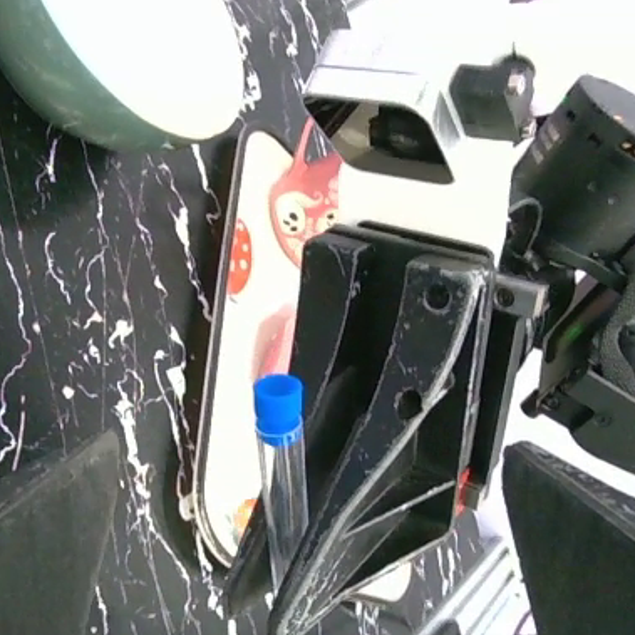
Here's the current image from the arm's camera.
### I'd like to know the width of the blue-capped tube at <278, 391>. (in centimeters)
1.2

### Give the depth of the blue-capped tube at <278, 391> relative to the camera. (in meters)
0.167

